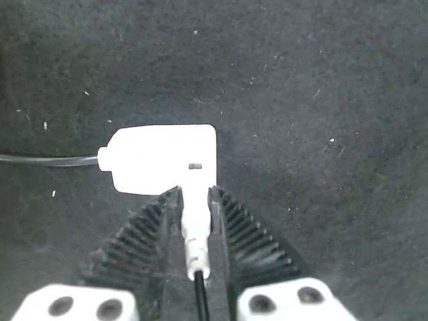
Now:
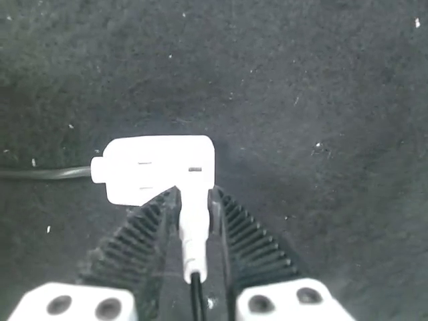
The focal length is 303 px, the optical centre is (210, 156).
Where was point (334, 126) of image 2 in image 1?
[351, 123]
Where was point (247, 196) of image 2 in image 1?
[253, 184]
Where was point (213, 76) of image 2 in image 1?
[237, 58]
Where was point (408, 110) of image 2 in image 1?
[427, 115]
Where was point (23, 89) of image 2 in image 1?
[42, 49]
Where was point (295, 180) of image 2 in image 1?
[304, 173]
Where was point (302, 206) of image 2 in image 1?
[307, 200]
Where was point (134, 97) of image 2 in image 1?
[153, 70]
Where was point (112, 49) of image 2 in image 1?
[137, 18]
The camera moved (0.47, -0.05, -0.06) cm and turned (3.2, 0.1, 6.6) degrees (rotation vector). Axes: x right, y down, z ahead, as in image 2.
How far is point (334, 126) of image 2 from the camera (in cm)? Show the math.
In image 1: (351, 123)
Lens distortion: small
With the camera's turn undone = (351, 123) rotated by (-3.2, -0.1, -6.6) degrees = (346, 124)
Disparity in x = 346 − 334 = 12 px
Pixels from centre = 346 − 210 = 136 px
Depth = (focal length × move right − pixels from centre × move ahead) ÷ disparity = (303 × 0.47 − 136 × (-0.06)) ÷ 12 = (142.41 − (-8.16)) ÷ 12 = 150.57 ÷ 12 = 12.5 cm
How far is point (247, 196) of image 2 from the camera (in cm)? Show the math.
In image 1: (253, 184)
Lens distortion: small
With the camera's turn undone = (253, 184) rotated by (-3.2, -0.1, -6.6) degrees = (257, 196)
Disparity in x = 257 − 247 = 10 px
Pixels from centre = 257 − 210 = 47 px
Depth = (focal length × move right − pixels from centre × move ahead) ÷ disparity = (303 × 0.47 − 47 × (-0.06)) ÷ 10 = (142.41 − (-2.82)) ÷ 10 = 145.23 ÷ 10 = 14.5 cm
